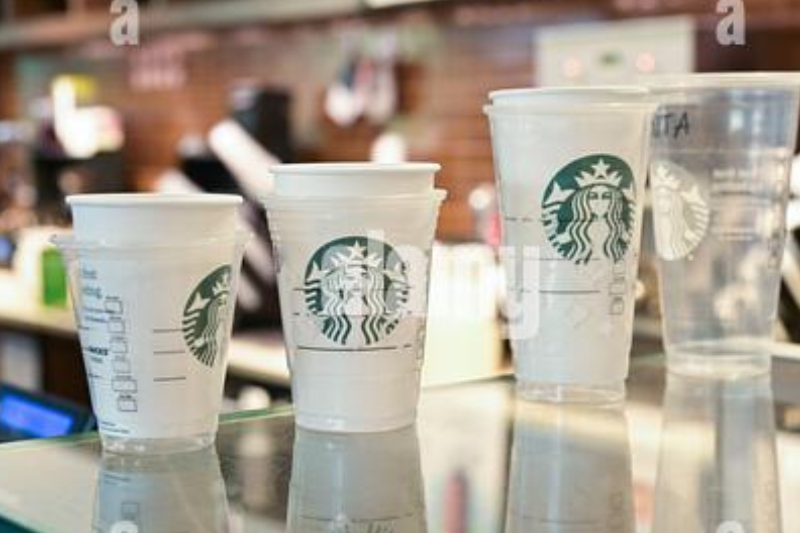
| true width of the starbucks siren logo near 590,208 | 5.9 cm |
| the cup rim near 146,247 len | 10.1 cm |
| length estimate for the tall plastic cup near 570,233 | 16.7 cm |
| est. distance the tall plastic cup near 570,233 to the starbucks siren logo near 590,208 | 1.7 cm |
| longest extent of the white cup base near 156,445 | 5.6 cm |
